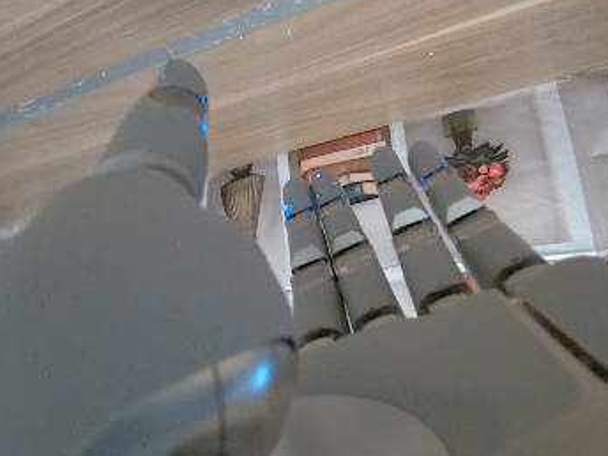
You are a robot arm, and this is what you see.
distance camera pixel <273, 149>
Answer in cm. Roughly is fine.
Around 56cm
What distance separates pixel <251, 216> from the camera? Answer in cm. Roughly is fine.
Around 59cm
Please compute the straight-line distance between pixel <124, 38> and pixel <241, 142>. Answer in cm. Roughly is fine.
Around 22cm
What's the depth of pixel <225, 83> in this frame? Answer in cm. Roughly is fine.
Around 39cm
